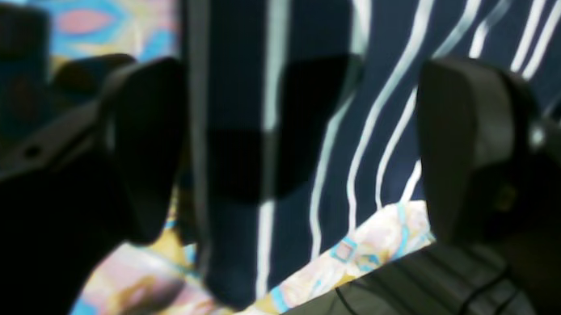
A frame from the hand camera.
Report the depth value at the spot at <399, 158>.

18.9 cm

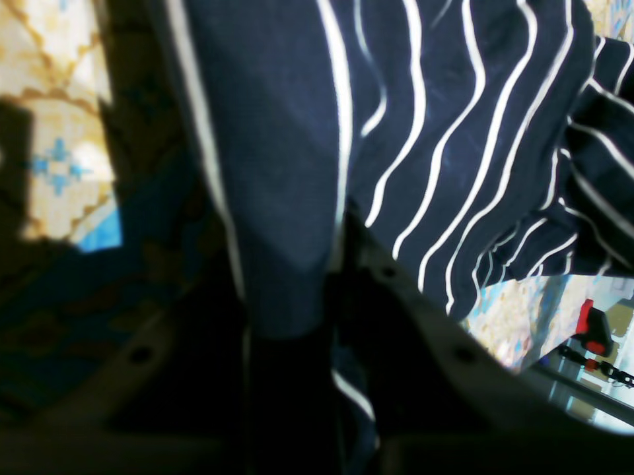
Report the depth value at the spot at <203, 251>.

11.7 cm

